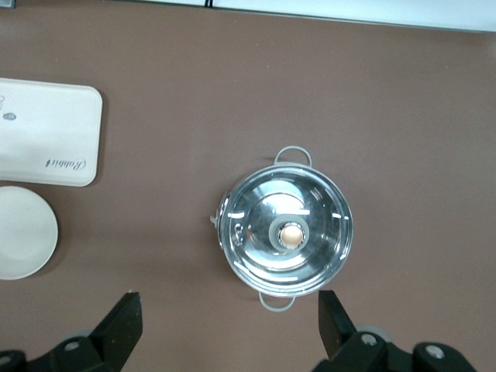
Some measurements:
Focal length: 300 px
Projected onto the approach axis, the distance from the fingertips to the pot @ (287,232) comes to 13.2 inches.
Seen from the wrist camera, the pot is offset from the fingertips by 3.0 inches to the right.
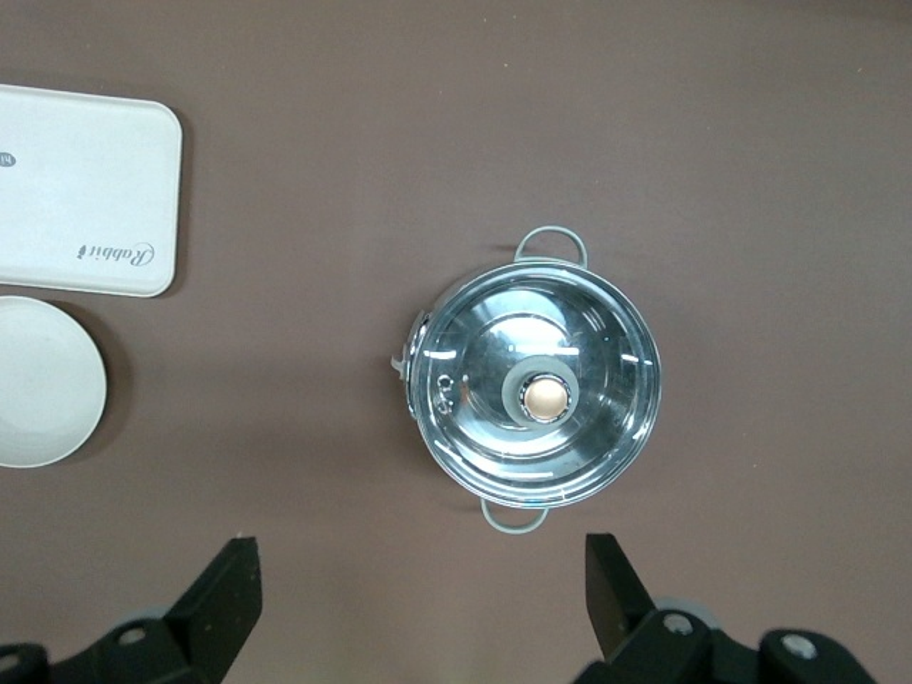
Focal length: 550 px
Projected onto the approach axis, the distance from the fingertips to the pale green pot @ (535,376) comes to 13.1 inches.
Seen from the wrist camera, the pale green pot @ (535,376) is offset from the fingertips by 3.2 inches to the right.
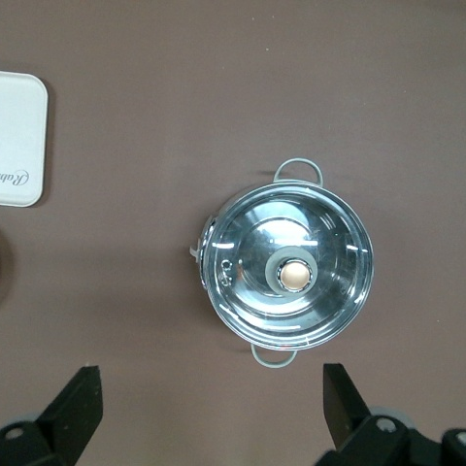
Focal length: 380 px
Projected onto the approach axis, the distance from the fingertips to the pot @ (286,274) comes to 12.6 inches.
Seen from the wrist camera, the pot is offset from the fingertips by 3.1 inches to the right.
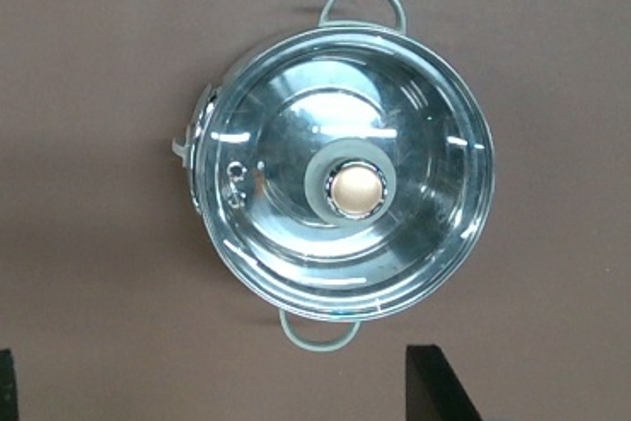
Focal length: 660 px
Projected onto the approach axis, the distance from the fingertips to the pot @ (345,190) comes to 12.6 inches.
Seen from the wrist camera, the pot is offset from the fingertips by 3.2 inches to the right.
